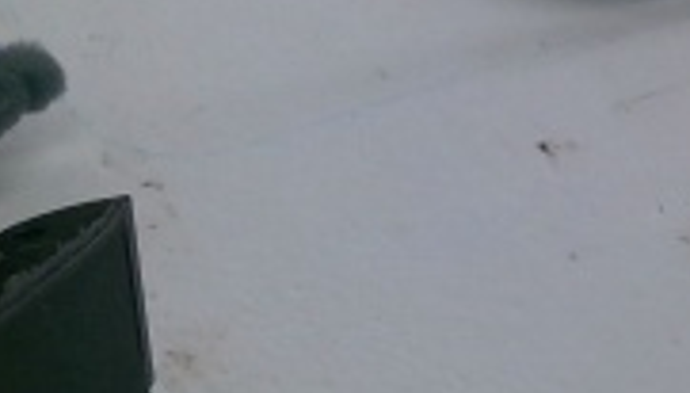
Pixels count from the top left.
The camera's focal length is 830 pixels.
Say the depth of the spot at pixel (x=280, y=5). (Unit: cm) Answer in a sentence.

It's about 28.9 centimeters away.

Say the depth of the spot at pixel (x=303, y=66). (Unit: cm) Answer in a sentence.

It's about 26.6 centimeters away.

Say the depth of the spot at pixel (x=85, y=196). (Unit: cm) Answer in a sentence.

It's about 21.7 centimeters away.

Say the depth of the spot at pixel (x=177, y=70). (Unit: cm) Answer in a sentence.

It's about 25.8 centimeters away.

